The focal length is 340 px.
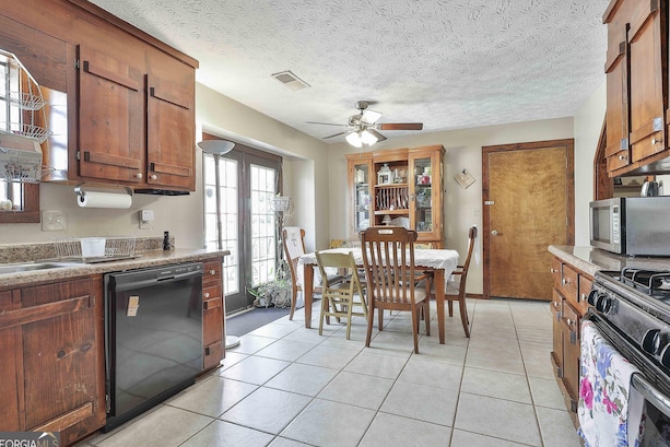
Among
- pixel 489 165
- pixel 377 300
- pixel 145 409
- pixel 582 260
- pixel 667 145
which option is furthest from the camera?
pixel 489 165

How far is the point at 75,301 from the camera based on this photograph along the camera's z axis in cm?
168

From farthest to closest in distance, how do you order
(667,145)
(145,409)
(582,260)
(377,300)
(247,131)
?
(247,131) → (377,300) → (145,409) → (582,260) → (667,145)

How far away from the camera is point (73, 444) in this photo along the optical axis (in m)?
1.70

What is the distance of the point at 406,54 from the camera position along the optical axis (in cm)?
265

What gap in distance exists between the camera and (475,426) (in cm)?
180

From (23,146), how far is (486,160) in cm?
480

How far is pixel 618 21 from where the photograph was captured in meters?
1.80

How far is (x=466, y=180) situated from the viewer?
192 inches

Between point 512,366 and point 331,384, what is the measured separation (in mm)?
1354

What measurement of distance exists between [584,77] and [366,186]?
9.53ft

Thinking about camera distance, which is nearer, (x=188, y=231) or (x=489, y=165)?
(x=188, y=231)

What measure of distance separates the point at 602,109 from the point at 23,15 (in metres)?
4.40

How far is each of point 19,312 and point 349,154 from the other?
14.3 ft

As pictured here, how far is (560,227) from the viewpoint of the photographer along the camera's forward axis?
4.39 metres

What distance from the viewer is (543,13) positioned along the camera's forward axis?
6.99 feet

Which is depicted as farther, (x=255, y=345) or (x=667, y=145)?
(x=255, y=345)

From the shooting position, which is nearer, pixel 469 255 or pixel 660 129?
pixel 660 129

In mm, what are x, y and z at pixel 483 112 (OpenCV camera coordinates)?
(1814, -1360, 4128)

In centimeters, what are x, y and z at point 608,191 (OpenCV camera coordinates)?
(276, -32, 341)

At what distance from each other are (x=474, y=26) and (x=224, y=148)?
2069 mm

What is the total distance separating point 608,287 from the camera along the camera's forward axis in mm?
1207

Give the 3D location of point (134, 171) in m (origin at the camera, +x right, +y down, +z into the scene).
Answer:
(-1.35, -0.36, 2.33)
